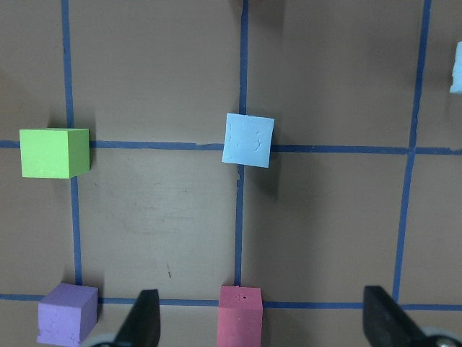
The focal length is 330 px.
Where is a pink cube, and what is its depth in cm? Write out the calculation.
Position in the image: (241, 305)
Edges: (219, 316), (261, 318)
Size in pixels = √((261 − 219)² + (318 − 316)²) = 42 px
Physical size ≈ 5.7 cm
Distance from the camera = focal length × physical size / size in pixels = 330 × 5.7 / 42 = 44.8 cm
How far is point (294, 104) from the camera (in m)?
0.462
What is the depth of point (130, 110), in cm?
46.5
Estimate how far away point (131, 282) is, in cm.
50.5
